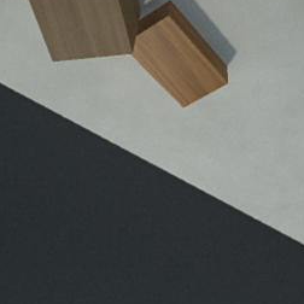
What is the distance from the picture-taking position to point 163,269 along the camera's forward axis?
2.118 metres

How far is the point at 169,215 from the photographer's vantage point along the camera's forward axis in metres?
1.868

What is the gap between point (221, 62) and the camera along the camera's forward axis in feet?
1.078

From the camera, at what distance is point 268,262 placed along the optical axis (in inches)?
80.15

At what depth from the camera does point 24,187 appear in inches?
71.49

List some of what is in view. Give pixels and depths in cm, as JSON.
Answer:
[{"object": "block", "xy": [86, 2], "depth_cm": 26.0}]
